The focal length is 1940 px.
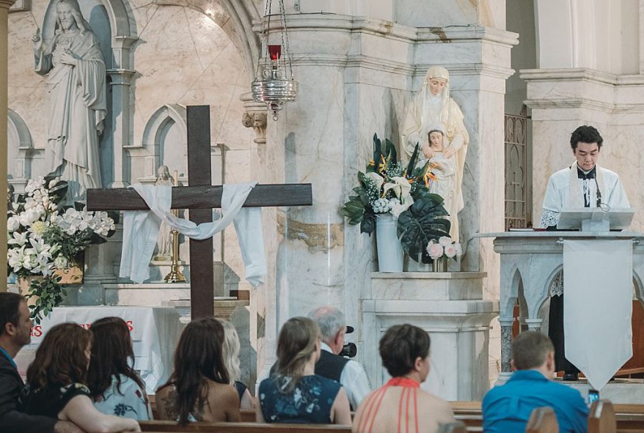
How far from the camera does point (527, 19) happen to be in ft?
66.0

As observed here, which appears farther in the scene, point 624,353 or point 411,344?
point 624,353

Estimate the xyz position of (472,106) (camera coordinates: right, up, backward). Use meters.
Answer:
(1.12, 0.82, -14.40)

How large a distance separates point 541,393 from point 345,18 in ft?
21.7

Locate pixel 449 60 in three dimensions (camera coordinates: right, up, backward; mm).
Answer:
(955, 1165, -14459)

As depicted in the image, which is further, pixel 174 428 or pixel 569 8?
pixel 569 8

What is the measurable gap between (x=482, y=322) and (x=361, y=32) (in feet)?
7.46

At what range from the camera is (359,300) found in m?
13.8

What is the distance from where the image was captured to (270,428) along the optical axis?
24.9 feet

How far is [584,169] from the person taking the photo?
12.5 metres

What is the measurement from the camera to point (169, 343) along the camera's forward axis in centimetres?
1526

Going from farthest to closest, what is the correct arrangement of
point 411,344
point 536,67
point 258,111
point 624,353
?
point 536,67, point 258,111, point 624,353, point 411,344

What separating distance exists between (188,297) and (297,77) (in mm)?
2572

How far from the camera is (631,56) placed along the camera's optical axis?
18.0 metres

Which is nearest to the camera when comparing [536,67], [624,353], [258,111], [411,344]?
[411,344]

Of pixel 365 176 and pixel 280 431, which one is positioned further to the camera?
pixel 365 176

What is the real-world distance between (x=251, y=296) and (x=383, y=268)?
6.67 feet

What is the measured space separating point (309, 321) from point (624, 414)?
151 centimetres

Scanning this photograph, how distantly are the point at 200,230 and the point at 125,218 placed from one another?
1.98 ft

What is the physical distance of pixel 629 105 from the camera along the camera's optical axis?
58.5ft

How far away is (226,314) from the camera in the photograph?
15.7 metres

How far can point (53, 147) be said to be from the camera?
16.5m

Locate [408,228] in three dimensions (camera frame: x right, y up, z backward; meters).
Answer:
(0.60, -0.09, -13.55)
